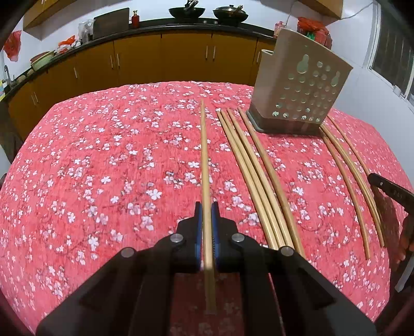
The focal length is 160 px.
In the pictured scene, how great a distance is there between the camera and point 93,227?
10.5 centimetres

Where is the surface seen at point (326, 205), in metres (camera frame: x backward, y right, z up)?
(-0.139, 0.136, -0.042)

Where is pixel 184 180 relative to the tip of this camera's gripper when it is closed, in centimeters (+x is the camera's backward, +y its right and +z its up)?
(-1.5, -2.0, 2.3)

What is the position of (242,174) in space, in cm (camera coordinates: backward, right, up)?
(-15.7, 3.6, -0.6)

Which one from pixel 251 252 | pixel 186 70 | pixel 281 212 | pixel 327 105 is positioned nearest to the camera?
pixel 251 252

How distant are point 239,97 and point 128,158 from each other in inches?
8.53

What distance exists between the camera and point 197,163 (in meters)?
0.16

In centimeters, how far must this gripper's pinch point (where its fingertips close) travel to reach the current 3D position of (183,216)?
2.0

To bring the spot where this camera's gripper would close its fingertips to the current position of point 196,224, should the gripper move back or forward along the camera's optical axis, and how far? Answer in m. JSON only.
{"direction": "back", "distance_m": 0.046}

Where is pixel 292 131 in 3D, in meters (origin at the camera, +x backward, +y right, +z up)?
(-0.211, 0.131, 0.056)

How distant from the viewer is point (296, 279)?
0.04 meters

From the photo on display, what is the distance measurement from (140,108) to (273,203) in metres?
0.22

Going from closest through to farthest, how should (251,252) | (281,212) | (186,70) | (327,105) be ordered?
(251,252) → (281,212) → (327,105) → (186,70)

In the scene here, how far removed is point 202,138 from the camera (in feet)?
0.58

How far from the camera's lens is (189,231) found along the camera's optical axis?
0.258ft

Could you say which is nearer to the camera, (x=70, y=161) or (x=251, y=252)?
(x=251, y=252)

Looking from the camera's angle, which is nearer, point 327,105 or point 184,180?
point 184,180

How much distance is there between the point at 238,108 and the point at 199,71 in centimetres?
112.3

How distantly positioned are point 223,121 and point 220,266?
0.595 feet

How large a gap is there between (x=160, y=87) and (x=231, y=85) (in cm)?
14.6

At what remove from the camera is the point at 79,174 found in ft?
0.45

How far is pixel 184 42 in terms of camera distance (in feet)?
2.94

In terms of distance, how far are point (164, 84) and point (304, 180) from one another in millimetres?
295

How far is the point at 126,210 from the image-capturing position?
0.395 feet

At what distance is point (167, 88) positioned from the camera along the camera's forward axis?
26.6cm

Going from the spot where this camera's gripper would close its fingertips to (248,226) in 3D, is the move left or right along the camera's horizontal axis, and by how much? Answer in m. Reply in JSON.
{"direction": "right", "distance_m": 0.035}

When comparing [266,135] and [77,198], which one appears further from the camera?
[266,135]
